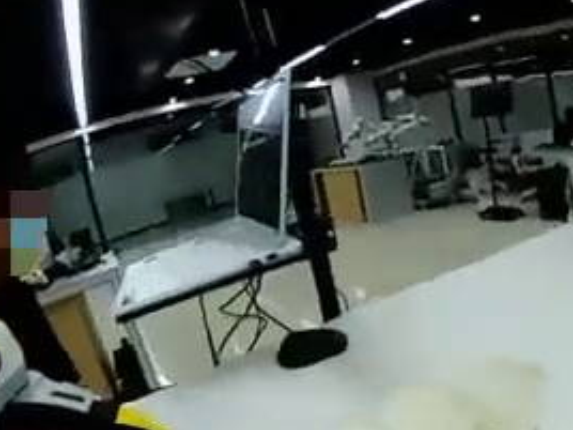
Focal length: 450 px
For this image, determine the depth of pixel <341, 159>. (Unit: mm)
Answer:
5517
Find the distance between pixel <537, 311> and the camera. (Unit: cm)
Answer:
59.3
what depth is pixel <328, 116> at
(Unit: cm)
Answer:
560.8
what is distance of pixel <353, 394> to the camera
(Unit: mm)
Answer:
489
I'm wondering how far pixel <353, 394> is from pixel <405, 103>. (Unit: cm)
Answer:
546.0
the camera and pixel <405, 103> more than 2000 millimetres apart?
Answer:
Yes
